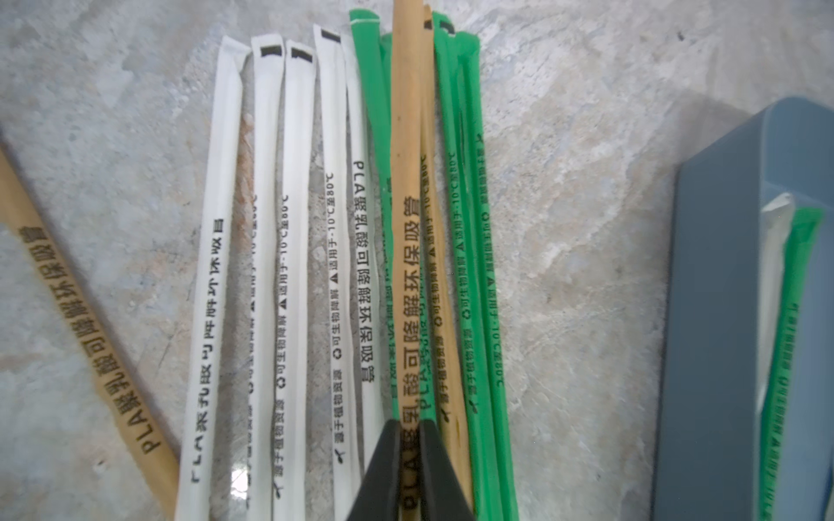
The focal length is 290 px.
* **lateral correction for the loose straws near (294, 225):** left
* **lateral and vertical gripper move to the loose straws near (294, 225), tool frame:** 0.05 metres to the left / 0.05 metres up
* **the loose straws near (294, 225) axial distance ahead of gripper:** 0.06 metres
